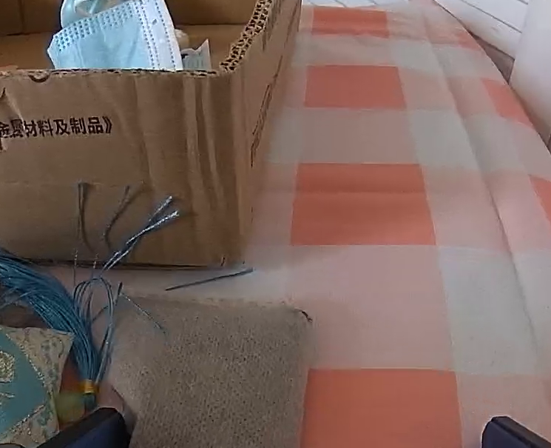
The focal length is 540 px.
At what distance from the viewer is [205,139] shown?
15.9cm

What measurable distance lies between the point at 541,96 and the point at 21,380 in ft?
1.104

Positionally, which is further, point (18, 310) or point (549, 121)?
point (549, 121)

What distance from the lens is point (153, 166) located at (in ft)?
0.544

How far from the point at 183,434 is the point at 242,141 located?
86 millimetres

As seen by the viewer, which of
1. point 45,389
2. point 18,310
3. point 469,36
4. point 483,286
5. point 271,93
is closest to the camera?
point 45,389

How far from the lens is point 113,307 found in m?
0.183

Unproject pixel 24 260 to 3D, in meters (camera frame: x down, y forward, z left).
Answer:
(0.012, 0.197, 0.097)

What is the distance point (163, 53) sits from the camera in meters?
0.201

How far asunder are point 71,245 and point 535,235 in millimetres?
181

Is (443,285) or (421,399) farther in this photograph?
(443,285)

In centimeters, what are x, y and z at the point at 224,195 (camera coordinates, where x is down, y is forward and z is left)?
(-0.9, 17.3, 1.6)

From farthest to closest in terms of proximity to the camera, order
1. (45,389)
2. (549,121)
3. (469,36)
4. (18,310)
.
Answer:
(469,36), (549,121), (18,310), (45,389)

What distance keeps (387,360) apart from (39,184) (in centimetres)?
12.7

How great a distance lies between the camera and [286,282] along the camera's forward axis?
0.192 meters

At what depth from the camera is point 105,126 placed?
0.158 meters

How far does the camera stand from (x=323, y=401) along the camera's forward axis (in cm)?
15.4

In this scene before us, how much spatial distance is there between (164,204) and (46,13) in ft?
0.955

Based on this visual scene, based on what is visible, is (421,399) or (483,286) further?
(483,286)

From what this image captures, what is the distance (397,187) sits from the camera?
0.769 feet

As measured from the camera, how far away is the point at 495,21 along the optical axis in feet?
1.338

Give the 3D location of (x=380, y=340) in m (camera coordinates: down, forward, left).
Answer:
(0.037, 0.171, -0.033)

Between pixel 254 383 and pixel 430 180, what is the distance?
0.432 feet
